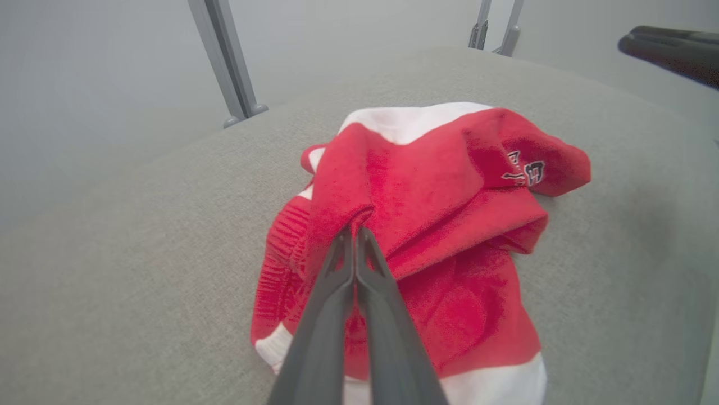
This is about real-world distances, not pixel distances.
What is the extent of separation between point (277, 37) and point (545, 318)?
0.683 m

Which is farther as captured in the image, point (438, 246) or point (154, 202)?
point (154, 202)

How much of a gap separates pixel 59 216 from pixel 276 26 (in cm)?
53.4

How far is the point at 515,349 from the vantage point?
0.436ft

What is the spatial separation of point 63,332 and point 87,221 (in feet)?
0.359

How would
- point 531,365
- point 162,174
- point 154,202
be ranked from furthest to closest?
point 162,174 → point 154,202 → point 531,365

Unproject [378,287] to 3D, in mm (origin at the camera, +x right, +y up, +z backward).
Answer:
(5, -20, -76)

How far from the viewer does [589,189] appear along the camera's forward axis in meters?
0.249

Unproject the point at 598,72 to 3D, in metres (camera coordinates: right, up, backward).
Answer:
(0.696, 0.417, -0.765)

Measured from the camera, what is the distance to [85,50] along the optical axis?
38.8cm

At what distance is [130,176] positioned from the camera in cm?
27.5

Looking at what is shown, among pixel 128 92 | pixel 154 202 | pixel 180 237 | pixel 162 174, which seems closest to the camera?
pixel 180 237

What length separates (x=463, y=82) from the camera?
0.402 m

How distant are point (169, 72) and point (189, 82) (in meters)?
0.036

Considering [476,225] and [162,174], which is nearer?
[476,225]

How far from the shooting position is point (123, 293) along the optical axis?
0.593ft

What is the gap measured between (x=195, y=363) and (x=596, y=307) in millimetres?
255

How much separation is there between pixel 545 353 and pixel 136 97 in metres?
0.655

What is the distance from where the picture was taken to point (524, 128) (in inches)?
7.35

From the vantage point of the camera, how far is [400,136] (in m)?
0.164

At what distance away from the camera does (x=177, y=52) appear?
0.476 metres

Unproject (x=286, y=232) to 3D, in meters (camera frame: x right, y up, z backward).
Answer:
(-0.036, -0.008, -0.135)

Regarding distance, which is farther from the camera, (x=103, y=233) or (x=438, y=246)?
(x=103, y=233)
